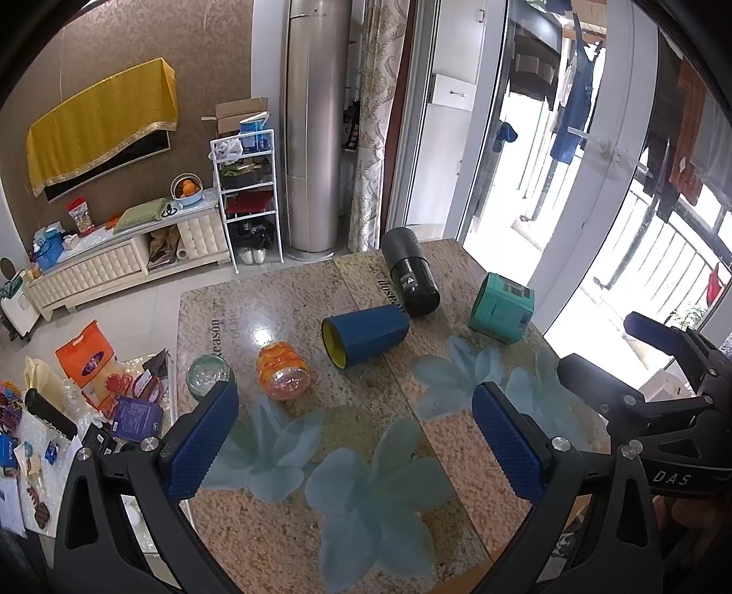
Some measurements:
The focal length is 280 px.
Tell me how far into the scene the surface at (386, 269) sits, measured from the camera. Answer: about 22.5 inches
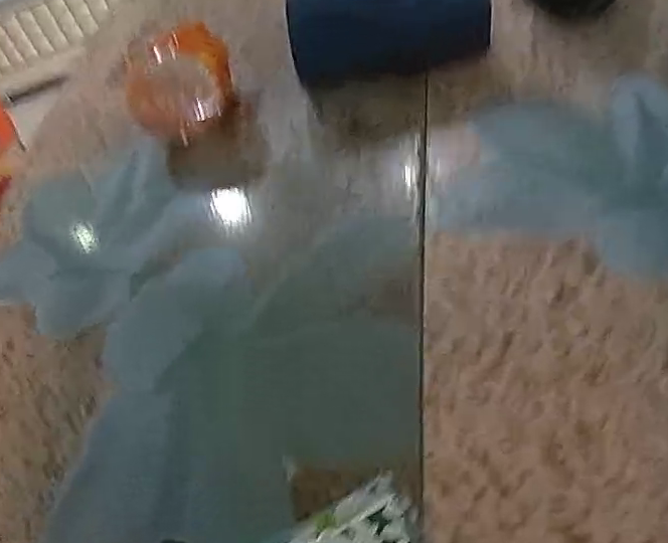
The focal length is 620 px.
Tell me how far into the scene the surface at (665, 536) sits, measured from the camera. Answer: about 7.6 inches
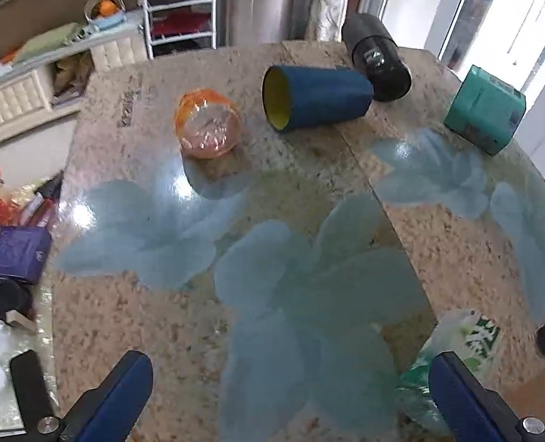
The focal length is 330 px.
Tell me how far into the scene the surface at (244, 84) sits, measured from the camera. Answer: about 16.9 inches
